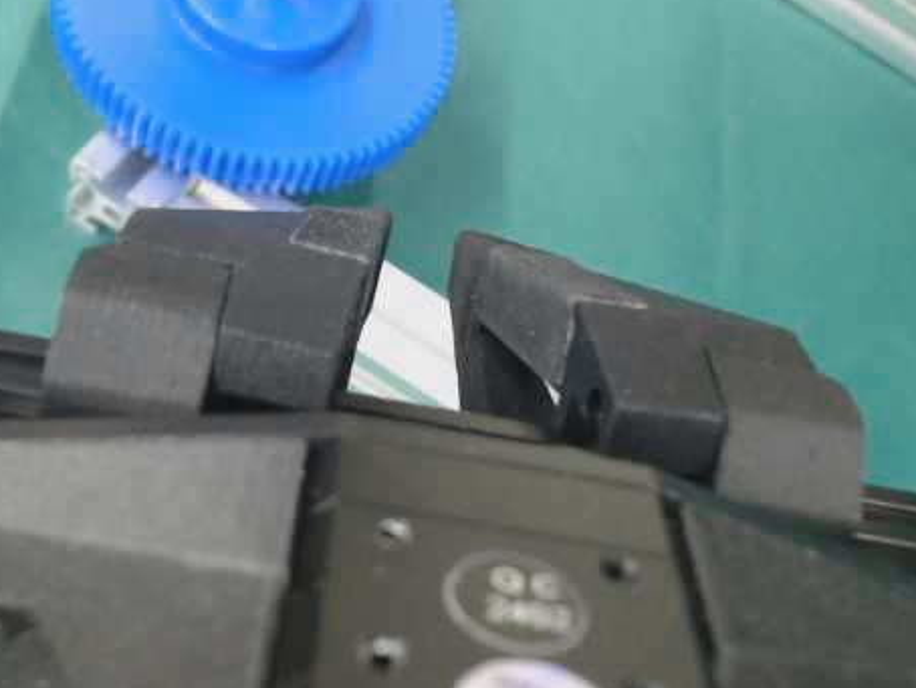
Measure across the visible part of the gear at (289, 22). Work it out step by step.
Real size ~ 12.0 cm
Opposite edges: (51, 22), (454, 22)
Size in the image = 454 - 51 = 403 px
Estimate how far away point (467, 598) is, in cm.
8.5
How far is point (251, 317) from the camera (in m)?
0.12
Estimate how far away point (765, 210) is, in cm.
44.0
